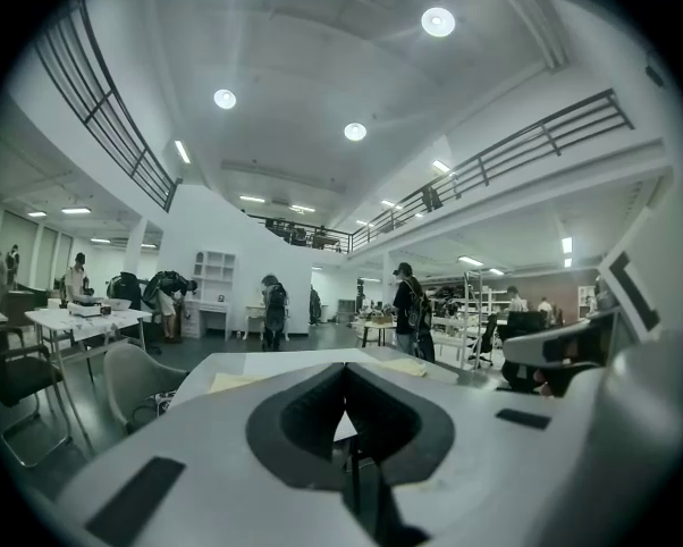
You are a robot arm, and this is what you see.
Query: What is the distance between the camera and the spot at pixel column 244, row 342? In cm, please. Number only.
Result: 314.7
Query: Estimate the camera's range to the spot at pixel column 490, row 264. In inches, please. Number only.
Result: 179.1
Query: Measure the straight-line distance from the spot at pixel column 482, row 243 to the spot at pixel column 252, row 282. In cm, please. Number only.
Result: 560.5
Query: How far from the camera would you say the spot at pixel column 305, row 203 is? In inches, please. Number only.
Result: 324.3
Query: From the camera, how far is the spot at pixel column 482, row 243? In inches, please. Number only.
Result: 132.3
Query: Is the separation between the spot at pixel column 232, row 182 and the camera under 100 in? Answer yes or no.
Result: No.
